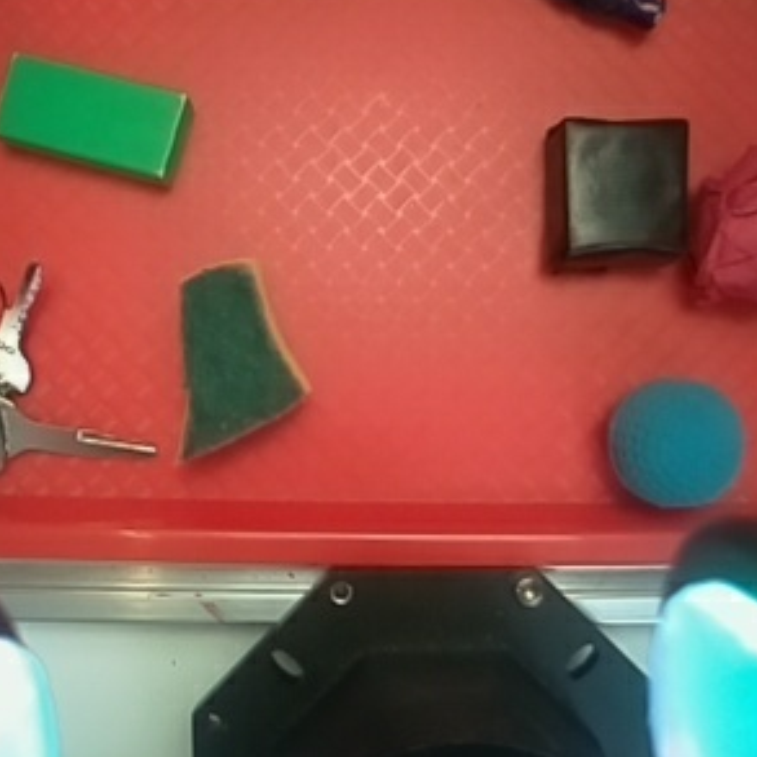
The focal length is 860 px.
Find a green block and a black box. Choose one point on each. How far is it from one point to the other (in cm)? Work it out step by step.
Green block: at (96, 122), depth ≈ 29.7 cm
Black box: at (616, 192), depth ≈ 28.8 cm
Offset across the image ≈ 18.1 cm
Depth offset = 29.7 - 28.8 = 0.9 cm
Straight-line distance = √(offset across the image² + depth offset²) = √(18.1² + 0.9²) = 18.1 cm
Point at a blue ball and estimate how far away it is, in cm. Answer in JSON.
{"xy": [678, 440], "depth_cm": 28.1}
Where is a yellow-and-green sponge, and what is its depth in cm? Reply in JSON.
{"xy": [238, 360], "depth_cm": 26.8}
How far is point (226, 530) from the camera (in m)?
0.282
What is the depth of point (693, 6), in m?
0.311
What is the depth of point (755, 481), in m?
0.299
